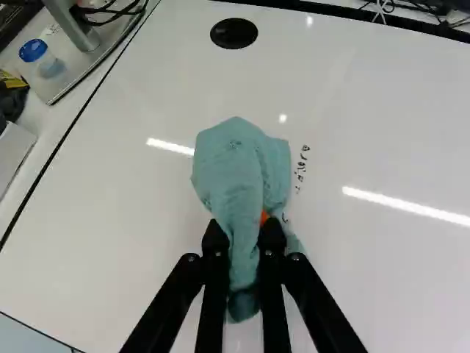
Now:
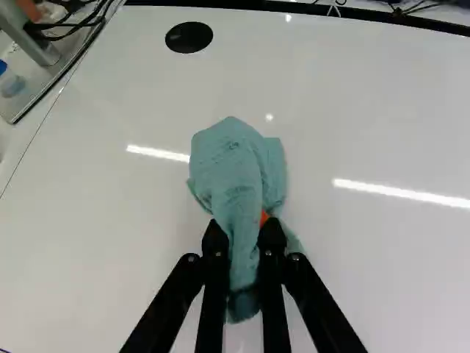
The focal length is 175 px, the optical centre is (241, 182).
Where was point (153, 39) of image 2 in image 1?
[196, 33]
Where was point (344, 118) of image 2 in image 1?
[390, 127]
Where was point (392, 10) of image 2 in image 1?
[438, 22]
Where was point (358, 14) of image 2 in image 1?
[403, 23]
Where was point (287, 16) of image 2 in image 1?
[332, 19]
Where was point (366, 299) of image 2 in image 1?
[407, 312]
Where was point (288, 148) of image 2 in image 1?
[333, 152]
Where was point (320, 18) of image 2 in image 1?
[366, 23]
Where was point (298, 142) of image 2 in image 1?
[342, 147]
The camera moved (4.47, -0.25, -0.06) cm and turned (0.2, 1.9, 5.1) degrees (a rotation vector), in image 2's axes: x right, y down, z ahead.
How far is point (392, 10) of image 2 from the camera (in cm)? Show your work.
Match in image 1: (438, 22)
Lens distortion: too large to triangulate
Estimated depth ≈ 31.7 cm
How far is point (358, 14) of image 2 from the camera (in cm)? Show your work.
Match in image 1: (403, 23)
Lens distortion: too large to triangulate
Estimated depth ≈ 32.6 cm
